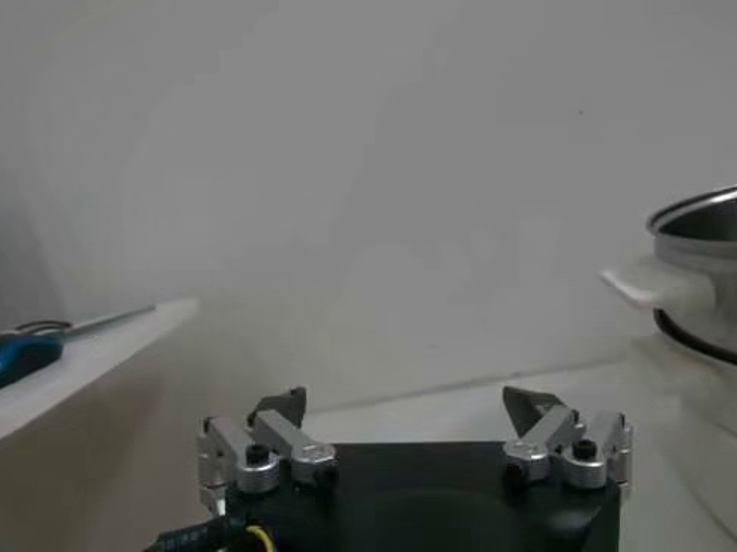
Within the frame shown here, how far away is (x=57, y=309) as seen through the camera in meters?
0.736

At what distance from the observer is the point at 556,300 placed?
64.1cm

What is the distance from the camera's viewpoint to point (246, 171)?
26.04 inches

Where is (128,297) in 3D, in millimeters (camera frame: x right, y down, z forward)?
(-347, 32, 718)

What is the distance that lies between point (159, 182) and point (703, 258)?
0.635 metres

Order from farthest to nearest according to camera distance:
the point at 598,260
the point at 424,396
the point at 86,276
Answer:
the point at 86,276
the point at 424,396
the point at 598,260

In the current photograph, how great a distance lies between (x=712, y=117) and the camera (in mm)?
573

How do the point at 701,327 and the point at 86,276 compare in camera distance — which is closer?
the point at 701,327

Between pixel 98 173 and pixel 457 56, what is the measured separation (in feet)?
1.661

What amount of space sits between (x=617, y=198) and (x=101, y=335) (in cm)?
61.5

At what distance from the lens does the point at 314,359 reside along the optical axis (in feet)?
2.302

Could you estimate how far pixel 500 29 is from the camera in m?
0.587

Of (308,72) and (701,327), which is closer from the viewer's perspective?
(701,327)

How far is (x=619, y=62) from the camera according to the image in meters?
0.576

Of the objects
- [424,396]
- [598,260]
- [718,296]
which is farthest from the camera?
[424,396]

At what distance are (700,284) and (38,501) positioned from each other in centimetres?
98.6

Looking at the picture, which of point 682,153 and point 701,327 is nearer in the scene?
point 701,327

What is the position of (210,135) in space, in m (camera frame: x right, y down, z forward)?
(-0.209, -0.185, 0.658)

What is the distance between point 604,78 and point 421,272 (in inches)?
12.70

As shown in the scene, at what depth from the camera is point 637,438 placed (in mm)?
470

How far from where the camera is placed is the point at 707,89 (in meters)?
0.568

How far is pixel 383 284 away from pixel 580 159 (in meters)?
0.294

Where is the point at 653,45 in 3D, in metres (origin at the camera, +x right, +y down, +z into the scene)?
(0.334, -0.269, 0.567)
